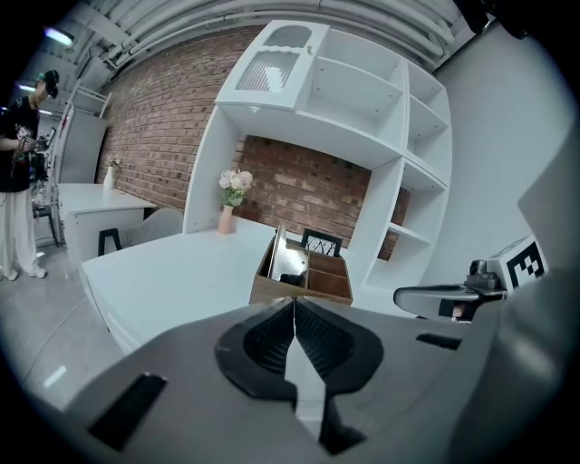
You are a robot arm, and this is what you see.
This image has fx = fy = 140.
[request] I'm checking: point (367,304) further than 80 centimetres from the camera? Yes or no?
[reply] no
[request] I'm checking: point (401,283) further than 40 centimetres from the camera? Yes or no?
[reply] yes
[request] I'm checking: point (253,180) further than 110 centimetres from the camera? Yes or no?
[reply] no
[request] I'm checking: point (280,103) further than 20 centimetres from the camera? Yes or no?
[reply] yes
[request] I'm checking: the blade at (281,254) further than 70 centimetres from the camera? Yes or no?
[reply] no
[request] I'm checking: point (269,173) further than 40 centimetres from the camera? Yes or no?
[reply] yes
